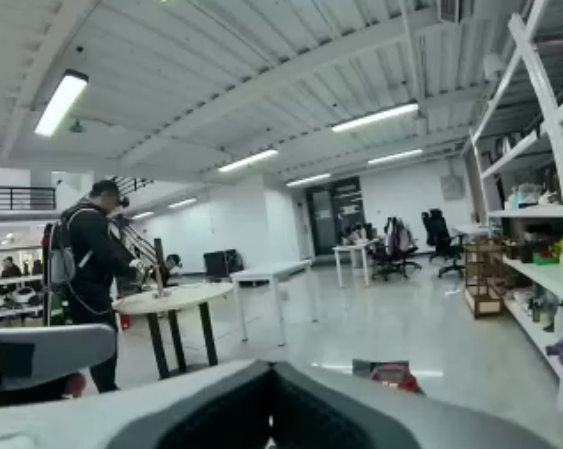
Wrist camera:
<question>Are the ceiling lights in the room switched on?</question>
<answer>Yes, they are on.</answer>
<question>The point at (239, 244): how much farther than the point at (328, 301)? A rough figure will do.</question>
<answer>roughly 4 ft</answer>
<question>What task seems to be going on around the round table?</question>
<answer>A person wearing a backpack and head-mounted gear seems to be handling something at the table.</answer>
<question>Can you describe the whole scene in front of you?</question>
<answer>You are in a bright, open indoor space with white walls, a ribbed ceiling and long strip lights. A person in dark clothes stands at a round table on the left, with white tables and black office chairs further back. Shelves filled with assorted items line the right side.</answer>
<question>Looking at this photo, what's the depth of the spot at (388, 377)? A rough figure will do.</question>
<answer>roughly 3 ft</answer>
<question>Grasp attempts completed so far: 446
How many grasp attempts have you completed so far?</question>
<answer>446 grasp attempts</answer>
